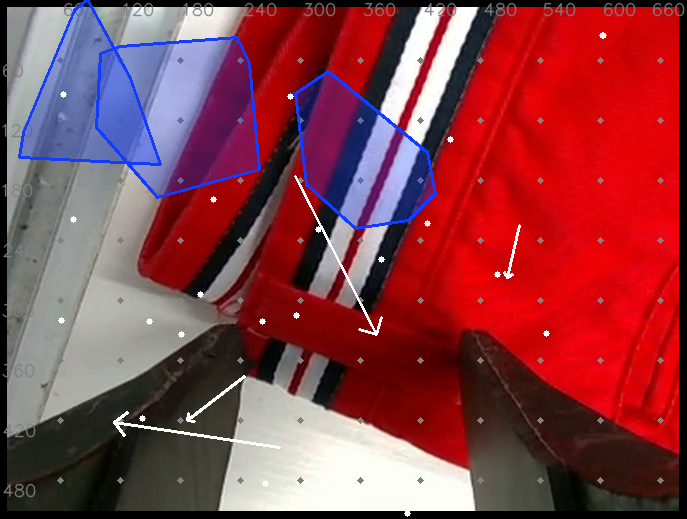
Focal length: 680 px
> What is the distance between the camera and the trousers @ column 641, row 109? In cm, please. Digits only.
15.1
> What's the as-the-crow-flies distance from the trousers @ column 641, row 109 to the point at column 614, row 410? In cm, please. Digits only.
7.4
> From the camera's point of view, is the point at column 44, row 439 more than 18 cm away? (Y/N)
N
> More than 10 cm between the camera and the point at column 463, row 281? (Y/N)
Y
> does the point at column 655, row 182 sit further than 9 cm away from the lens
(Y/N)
Y
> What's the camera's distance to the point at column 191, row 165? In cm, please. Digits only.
14.6
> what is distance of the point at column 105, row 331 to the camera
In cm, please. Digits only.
16.7
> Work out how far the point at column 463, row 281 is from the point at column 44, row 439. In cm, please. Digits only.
9.4
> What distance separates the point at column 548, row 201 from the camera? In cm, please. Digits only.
15.2
